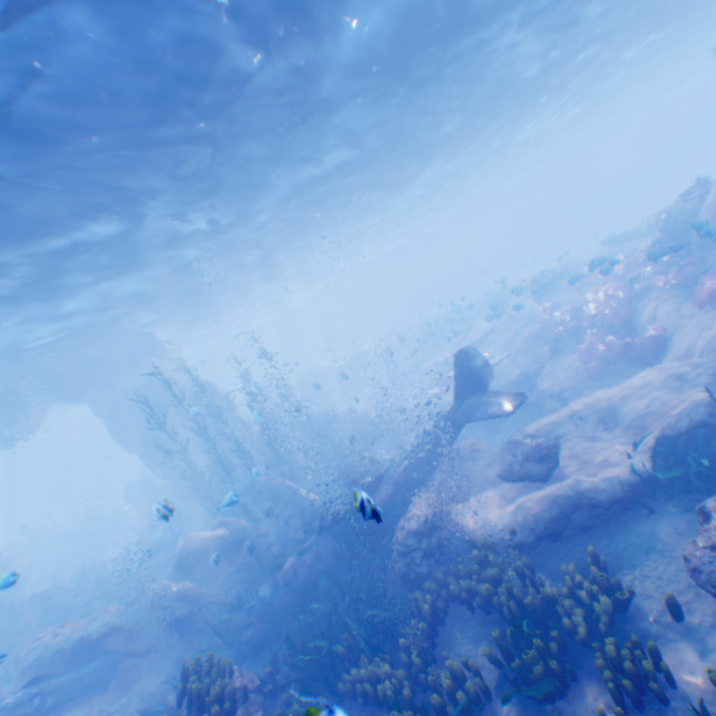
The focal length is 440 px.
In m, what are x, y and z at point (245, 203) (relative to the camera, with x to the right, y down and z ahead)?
(-4.82, -6.65, 19.62)

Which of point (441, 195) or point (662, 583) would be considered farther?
point (441, 195)

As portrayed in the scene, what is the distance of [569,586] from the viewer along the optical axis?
277 inches

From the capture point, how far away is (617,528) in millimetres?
8220

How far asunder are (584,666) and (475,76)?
21.2 metres

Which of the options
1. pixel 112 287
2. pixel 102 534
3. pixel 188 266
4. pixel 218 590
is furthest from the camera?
pixel 102 534

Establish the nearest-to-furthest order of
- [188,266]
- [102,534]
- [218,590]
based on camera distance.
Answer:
[218,590] → [188,266] → [102,534]

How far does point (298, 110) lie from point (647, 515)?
14745 millimetres

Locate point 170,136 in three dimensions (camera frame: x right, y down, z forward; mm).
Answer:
(-5038, -5959, 12442)

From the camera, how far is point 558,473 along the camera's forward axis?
10.2 metres

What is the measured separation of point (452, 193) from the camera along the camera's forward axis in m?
45.0

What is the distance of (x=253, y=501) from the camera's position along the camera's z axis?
52.3ft

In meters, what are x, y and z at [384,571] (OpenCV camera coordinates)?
(0.65, 5.10, 10.11)

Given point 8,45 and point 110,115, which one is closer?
point 8,45

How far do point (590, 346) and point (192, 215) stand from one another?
17.5 meters

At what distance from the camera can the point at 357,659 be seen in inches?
327

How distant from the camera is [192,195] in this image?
16.4 meters

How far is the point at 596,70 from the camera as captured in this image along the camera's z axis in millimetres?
27932

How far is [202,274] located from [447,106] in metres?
16.1

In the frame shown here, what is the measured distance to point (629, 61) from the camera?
3019 centimetres

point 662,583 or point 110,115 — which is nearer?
point 662,583

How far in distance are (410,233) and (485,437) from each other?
4150 cm

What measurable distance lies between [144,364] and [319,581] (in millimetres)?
24624
